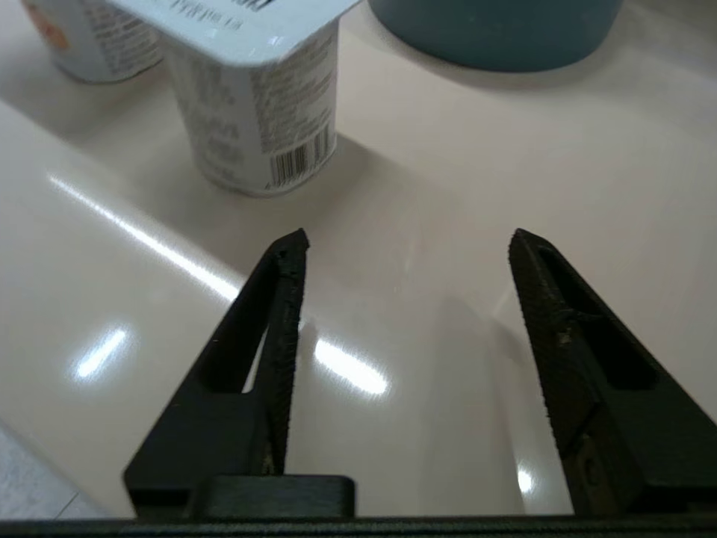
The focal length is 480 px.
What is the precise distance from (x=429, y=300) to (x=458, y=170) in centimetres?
5.7

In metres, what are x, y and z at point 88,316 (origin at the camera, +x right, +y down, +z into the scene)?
(-0.082, 0.014, 0.149)

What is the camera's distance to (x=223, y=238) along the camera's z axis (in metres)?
0.166

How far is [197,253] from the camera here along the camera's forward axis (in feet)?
0.534

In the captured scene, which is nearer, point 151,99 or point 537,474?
point 537,474

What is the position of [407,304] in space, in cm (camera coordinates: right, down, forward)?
(1.6, 1.1, 15.6)

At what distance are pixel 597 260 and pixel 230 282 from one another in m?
0.124

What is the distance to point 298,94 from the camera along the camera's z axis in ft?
0.469

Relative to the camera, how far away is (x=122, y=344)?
0.145 metres

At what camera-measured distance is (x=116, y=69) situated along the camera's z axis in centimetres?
19.7

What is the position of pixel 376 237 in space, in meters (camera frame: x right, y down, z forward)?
(0.006, -0.011, 0.169)

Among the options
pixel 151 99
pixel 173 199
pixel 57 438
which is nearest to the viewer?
pixel 57 438

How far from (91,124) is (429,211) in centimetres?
13.6

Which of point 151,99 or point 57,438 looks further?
point 151,99

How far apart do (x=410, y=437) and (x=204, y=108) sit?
11.2 centimetres

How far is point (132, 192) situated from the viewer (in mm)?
176

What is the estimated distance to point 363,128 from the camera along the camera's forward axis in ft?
0.644

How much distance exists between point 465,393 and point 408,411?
0.018 metres

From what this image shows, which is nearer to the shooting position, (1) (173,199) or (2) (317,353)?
(2) (317,353)

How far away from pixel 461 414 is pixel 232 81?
112mm

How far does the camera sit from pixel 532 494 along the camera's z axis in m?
0.127

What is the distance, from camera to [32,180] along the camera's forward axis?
176 millimetres

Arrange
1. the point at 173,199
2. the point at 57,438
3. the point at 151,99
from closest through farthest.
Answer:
the point at 57,438
the point at 173,199
the point at 151,99
